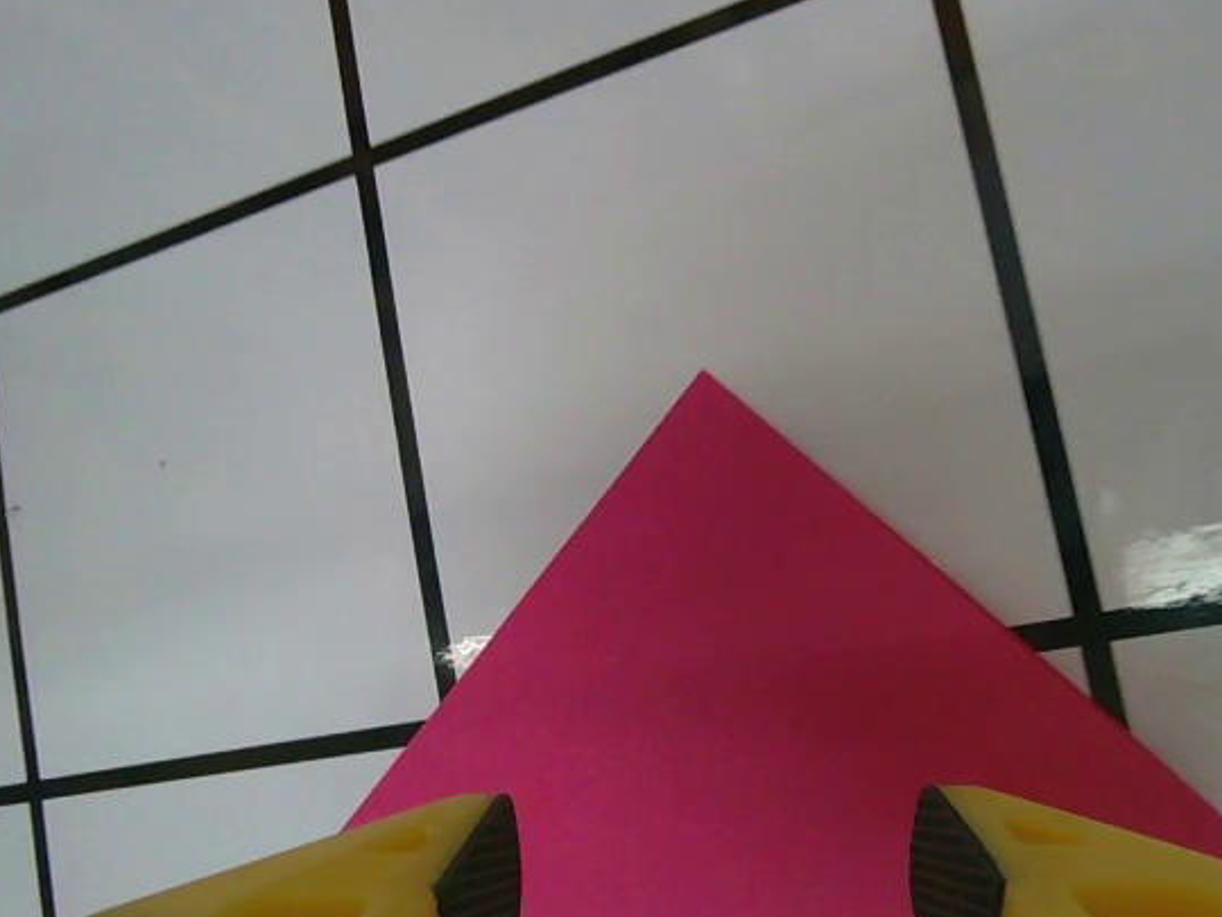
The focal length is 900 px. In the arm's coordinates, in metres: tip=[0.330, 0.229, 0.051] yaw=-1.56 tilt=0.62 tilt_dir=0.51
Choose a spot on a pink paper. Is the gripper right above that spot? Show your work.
Pink paper: pixel (743, 703)
Where the gripper would land: (802, 762)
Gap right in the picture ≈ -0.009 m
Gap up in the picture ≈ 0.008 m
Picture right, in the arm's axes = (cos(yaw), sin(yaw)) = (cos(-1.56), sin(-1.56)) = (0.011, -1.000)
Picture up, in the arm's axes = (-sin(yaw), cos(yaw)) = (1.000, 0.011)
Move = gap right * picture right + gap up * picture up = -0.009 * (0.011, -1.000) + 0.008 * (1.000, 0.011) = (0.008, 0.009) m
New position = tip + move = (0.330, 0.229) + (0.008, 0.009) = (0.338, 0.238) m
Length of the move = sqrt(0.008^2 + 0.009^2) = 0.012 m
Lined up (within 0.02 m)? 0.012 < 0.02, so yes
